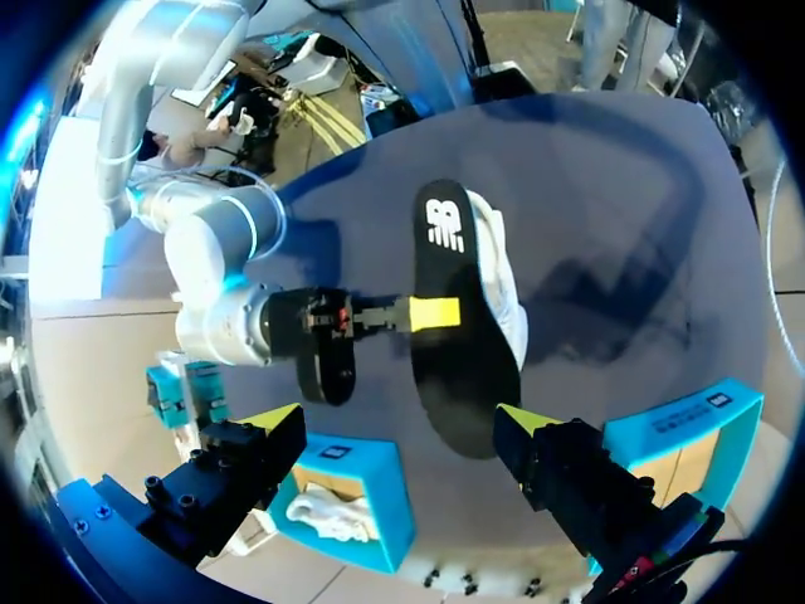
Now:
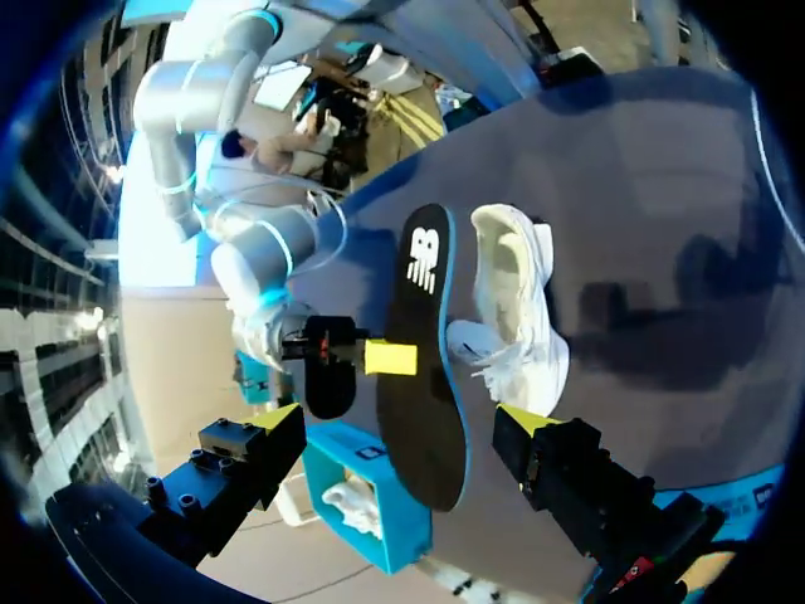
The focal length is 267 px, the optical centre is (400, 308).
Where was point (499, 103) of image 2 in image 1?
[432, 107]
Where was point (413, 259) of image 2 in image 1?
[432, 226]
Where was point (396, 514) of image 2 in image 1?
[387, 505]
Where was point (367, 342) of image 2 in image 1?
[411, 299]
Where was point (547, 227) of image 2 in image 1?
[499, 213]
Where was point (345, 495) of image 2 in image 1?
[312, 505]
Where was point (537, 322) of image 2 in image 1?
[508, 288]
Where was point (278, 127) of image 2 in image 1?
[193, 123]
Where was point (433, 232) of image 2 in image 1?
[449, 202]
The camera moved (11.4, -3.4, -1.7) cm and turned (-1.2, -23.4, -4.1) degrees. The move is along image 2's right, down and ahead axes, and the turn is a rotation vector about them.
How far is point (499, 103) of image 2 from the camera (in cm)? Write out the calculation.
In image 1: (432, 107)
Lens distortion: too large to triangulate
Depth by eye ≈ 62.7 cm
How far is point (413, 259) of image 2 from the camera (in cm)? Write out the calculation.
In image 1: (432, 226)
Lens distortion: small
Corrected for the turn = (432, 226) rotated by (1.2, 23.4, 4.1) degrees = (564, 214)
Disparity in x = 564 - 413 = 151 px
Pixels from centre = 564 - 400 = 164 px
Depth = (focal length · move right - pixels from centre · move ahead) / disparity = (267 · 11.4 - 164 · (-1.7)) / 151 = (3043.8 - (-278.8)) / 151 = 3322.6 / 151 = 22.0 cm
